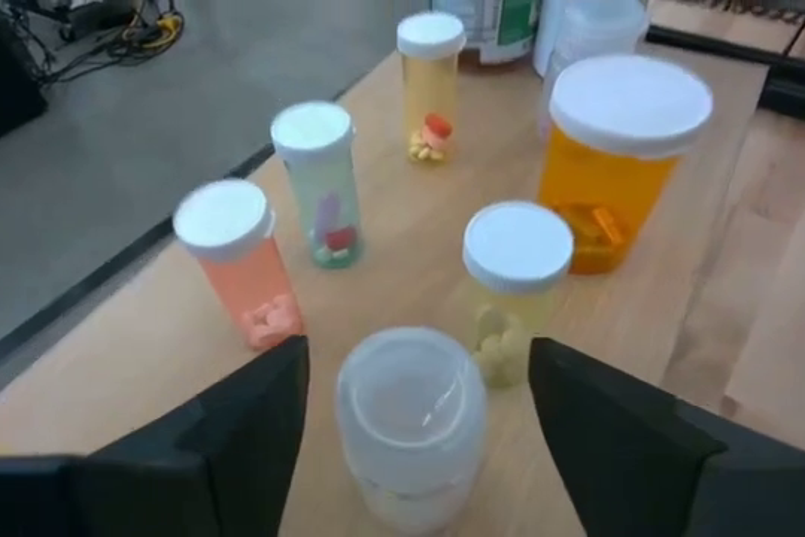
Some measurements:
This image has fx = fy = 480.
- How deep is the pink-orange bottle at (237, 261) relative to the fingertips, in the gripper's pointing direction?
- about 3.6 cm
- The gripper needs to line up with the pink-orange bottle at (237, 261); what side-to-side move does that take?
- 5.0 cm left
- From the hand camera, give the pink-orange bottle at (237, 261)'s vertical offset from the gripper centerline.
- 1.0 cm up
